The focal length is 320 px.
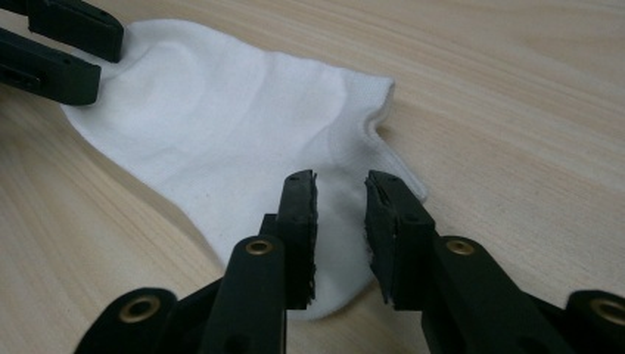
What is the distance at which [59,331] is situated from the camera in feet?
0.396

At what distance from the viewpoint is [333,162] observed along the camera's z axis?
4.19 inches

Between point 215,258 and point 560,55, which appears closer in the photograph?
point 215,258

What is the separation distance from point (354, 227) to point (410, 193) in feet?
0.070

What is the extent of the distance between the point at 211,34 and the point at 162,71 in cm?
3.2

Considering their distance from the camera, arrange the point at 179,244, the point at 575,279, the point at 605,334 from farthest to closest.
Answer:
the point at 179,244
the point at 575,279
the point at 605,334

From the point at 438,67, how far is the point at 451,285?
112mm

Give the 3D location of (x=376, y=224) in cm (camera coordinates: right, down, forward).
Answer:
(1.7, 1.3, 8.4)

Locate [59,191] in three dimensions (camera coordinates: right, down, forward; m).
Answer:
(-0.120, 0.007, 0.151)

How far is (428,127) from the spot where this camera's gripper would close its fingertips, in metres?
0.050

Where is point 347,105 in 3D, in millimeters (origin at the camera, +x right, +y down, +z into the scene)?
(13, -26, 118)

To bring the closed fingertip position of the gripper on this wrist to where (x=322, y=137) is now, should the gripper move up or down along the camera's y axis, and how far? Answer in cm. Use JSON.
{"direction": "up", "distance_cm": 2.0}

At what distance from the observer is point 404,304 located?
0.073 m

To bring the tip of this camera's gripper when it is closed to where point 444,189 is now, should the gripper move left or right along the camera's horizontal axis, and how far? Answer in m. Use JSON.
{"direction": "right", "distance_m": 0.040}

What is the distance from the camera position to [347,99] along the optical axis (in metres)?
0.119

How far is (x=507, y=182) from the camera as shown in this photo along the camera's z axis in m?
0.114

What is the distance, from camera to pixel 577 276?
0.098 metres

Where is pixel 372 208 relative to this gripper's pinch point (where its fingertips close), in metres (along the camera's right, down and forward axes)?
(0.008, 0.002, -0.024)

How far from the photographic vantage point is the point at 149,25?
170 millimetres

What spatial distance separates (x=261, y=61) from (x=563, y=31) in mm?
133

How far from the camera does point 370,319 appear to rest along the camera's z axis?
0.103m

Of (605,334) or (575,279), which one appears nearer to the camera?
(605,334)

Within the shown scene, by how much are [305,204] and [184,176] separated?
69 millimetres

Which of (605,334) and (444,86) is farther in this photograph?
(444,86)

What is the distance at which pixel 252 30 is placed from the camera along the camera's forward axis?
17.5 cm

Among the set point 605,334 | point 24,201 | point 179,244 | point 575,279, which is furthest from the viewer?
point 24,201

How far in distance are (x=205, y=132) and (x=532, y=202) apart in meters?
0.130
